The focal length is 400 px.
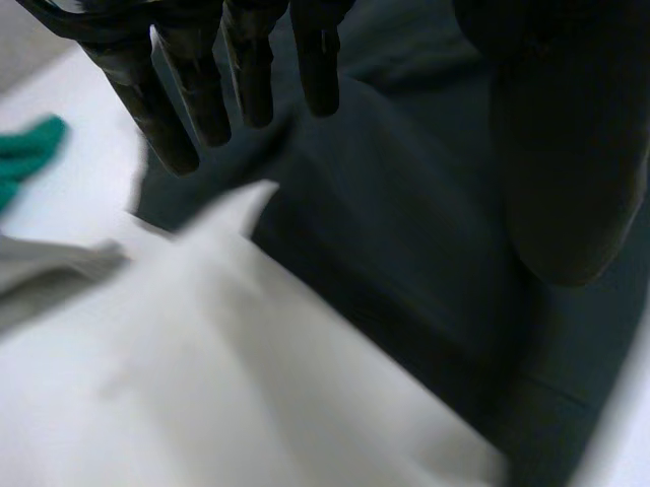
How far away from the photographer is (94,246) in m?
0.321

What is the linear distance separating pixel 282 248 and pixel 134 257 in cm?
12.1

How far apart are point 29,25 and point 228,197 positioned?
0.524 metres

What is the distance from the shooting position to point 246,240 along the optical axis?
0.276 metres

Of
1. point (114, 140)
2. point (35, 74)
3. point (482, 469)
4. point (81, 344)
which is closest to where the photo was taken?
point (482, 469)

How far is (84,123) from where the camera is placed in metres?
0.448

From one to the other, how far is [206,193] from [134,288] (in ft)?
0.291

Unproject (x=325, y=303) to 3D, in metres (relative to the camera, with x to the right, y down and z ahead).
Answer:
(0.000, 0.034, 0.239)

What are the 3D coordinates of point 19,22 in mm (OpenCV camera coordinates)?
(-434, -319, 563)

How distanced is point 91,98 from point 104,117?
63 millimetres

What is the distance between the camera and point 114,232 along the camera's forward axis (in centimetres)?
32.4

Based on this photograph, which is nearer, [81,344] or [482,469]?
[482,469]

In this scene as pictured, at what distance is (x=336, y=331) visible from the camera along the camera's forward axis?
23.0 centimetres

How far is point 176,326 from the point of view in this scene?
255 millimetres

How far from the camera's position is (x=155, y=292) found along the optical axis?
0.272 metres

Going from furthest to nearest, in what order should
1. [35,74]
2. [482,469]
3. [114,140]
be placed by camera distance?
[35,74], [114,140], [482,469]

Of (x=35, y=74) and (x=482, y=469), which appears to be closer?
(x=482, y=469)

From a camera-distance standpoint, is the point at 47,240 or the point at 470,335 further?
the point at 47,240

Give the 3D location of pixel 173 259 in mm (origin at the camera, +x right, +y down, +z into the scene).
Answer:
(-110, 9, 286)

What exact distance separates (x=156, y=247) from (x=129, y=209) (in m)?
0.064

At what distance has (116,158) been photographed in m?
0.387

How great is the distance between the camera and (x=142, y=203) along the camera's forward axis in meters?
0.335

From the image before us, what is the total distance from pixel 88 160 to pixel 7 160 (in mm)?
79
